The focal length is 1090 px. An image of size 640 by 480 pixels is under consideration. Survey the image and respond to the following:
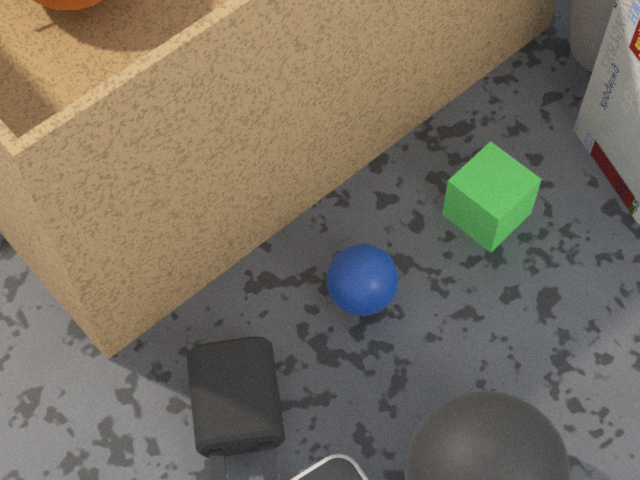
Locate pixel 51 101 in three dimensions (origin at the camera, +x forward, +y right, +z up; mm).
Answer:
(577, -142, 73)

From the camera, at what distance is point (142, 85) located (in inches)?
15.01

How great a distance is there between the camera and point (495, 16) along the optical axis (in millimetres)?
544

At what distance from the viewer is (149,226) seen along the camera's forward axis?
45.1 centimetres

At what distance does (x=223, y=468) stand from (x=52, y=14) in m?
0.28

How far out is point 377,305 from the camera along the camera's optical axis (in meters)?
0.50

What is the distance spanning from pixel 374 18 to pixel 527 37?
15.8 centimetres

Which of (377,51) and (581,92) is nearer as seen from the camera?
(377,51)

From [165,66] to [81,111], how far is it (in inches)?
1.38

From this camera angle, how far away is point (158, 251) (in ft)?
1.54

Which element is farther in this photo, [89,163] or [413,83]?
[413,83]

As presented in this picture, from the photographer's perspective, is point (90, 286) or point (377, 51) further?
point (377, 51)

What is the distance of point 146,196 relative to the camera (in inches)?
17.05

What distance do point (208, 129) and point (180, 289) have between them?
0.10m

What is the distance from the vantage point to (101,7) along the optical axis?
1.996ft

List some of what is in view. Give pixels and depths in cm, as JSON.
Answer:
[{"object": "block", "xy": [490, 196], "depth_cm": 51.1}]

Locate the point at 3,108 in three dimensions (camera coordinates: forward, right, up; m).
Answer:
(0.575, -0.167, 0.069)

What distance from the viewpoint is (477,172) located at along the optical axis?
1.699ft
